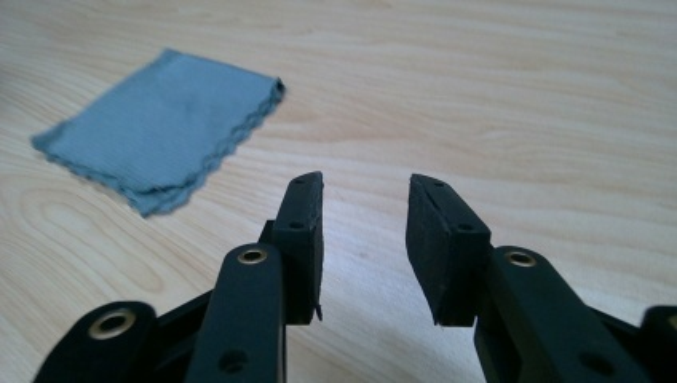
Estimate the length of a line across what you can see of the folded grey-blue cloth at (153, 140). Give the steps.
Actual size ≈ 12.6 cm
Opposite edges: (95, 179), (256, 73)
Size in the image = √((256 − 95)² + (179 − 73)²) = 193 px
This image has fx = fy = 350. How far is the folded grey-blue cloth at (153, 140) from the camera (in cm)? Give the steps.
Depth = focal length × actual size ÷ size in the image = 350 × 12.6 ÷ 193 = 22.8 cm
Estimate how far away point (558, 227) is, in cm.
15.1
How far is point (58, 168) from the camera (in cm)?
21.5
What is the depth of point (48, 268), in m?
0.166
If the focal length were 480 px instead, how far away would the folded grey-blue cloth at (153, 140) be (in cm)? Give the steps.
Depth = focal length × actual size ÷ size in the image = 480 × 12.6 ÷ 193 = 31.3 cm
